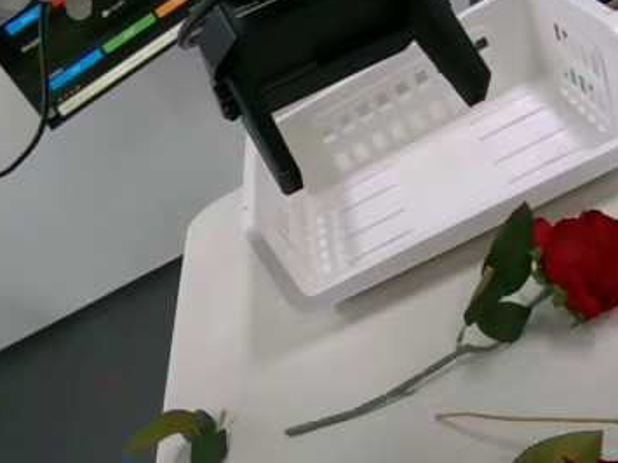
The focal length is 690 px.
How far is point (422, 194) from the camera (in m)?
0.732
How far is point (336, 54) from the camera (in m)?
0.320
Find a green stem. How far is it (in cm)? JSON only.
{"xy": [467, 348], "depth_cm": 54.1}
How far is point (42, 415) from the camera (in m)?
2.432
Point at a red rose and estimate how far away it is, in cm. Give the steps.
Position in the image: (596, 263)
Edge pixels: (583, 215), (597, 315)
Apparent size = √((597 - 583)² + (315 - 215)²) = 101 px
Actual size ≈ 7.3 cm
Distance from the camera = focal length · actual size / apparent size = 690 · 7.3 / 101 = 49.9 cm
